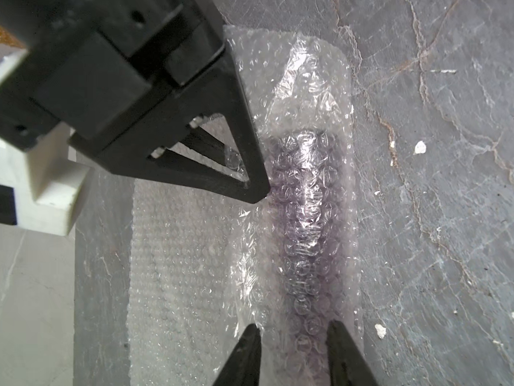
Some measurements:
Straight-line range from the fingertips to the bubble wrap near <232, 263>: 14.5 cm.
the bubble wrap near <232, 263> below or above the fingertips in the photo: Above.
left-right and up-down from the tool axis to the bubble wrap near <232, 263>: Left: 5.7 cm / down: 6.2 cm.
